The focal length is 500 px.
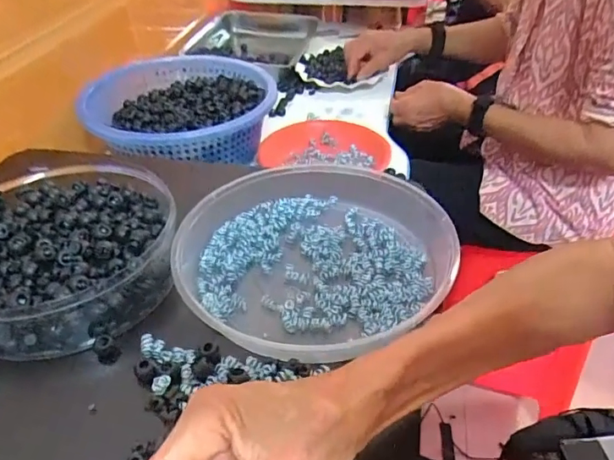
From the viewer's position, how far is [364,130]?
816mm

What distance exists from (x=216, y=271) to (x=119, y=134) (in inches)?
12.60

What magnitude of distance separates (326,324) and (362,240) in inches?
4.28

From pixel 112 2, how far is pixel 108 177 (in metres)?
0.490

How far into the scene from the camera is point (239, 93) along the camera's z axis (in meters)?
0.749

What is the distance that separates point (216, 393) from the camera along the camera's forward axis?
23.5 cm

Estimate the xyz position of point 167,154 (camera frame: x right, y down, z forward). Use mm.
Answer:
(-186, -100, 675)

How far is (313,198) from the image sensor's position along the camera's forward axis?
510mm

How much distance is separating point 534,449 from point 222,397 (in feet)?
2.127

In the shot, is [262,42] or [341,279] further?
[262,42]

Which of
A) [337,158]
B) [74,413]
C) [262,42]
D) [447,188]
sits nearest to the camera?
[74,413]

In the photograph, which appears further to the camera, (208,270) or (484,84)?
(484,84)

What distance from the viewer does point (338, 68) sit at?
1.043 meters

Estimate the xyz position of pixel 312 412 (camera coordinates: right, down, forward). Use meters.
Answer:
(0.003, 0.084, 0.223)

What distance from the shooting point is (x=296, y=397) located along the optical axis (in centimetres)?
23.2

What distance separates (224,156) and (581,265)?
0.501m

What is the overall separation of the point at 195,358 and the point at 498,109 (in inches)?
23.64

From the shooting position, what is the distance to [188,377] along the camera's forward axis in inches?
13.61

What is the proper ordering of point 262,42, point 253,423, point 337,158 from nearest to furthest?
point 253,423 → point 337,158 → point 262,42

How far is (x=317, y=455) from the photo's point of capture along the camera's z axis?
215mm

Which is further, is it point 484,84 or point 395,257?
point 484,84

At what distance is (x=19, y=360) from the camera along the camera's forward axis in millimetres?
375

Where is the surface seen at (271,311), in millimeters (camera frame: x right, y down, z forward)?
(-29, 66, 400)
